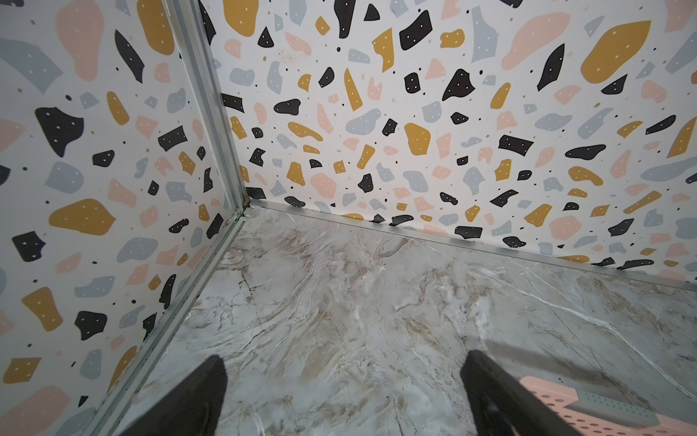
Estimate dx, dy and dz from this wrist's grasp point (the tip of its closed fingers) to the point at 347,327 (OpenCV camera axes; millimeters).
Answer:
(6, 95, 287)

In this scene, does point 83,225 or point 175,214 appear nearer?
point 83,225

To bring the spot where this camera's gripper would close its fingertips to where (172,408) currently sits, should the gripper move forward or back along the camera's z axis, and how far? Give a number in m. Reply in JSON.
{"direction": "back", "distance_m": 0.027}

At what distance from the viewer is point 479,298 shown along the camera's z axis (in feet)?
1.424

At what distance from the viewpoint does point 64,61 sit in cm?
24.2

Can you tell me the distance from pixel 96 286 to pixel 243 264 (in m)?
0.187

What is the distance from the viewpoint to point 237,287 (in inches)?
16.11

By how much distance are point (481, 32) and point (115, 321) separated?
2.004 feet

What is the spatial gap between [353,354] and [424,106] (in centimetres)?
37.2

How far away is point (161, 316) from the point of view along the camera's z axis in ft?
1.359

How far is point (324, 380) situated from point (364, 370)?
0.188 ft

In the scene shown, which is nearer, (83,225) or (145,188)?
(83,225)

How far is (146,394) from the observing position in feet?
1.001

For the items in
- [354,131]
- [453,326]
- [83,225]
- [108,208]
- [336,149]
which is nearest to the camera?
[83,225]

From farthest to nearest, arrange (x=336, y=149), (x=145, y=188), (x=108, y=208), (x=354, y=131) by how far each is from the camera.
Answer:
(x=336, y=149)
(x=354, y=131)
(x=145, y=188)
(x=108, y=208)

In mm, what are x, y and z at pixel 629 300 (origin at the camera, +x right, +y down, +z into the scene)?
(533, 126, 455)

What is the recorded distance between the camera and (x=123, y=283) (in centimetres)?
33.9

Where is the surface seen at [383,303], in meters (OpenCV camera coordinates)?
(0.066, 0.120, 0.412)

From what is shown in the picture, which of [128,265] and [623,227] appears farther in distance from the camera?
[623,227]

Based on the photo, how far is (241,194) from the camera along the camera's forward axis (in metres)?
0.549

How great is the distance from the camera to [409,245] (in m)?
0.502

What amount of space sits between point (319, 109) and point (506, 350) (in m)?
0.468

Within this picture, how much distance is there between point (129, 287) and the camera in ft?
1.145

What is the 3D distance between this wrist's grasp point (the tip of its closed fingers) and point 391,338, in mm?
310

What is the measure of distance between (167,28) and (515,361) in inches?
26.41

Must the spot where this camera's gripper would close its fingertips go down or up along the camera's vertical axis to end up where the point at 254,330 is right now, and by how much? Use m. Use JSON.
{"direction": "down", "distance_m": 0.094}

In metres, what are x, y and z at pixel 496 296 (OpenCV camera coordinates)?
(0.274, 0.116, 0.440)
